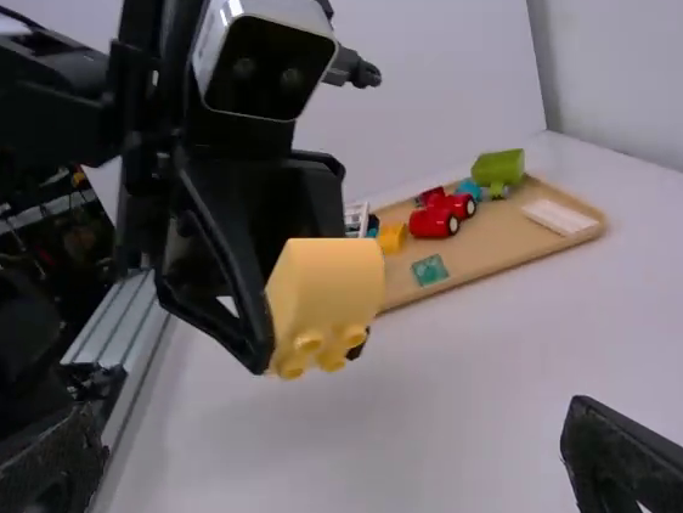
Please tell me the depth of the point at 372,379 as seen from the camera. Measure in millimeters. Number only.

429

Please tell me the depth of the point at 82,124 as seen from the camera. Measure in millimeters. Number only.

238

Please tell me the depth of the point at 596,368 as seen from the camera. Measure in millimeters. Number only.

360

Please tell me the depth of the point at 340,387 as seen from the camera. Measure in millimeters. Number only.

434

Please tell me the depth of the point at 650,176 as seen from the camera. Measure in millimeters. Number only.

588

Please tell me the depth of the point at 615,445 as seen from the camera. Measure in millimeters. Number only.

79

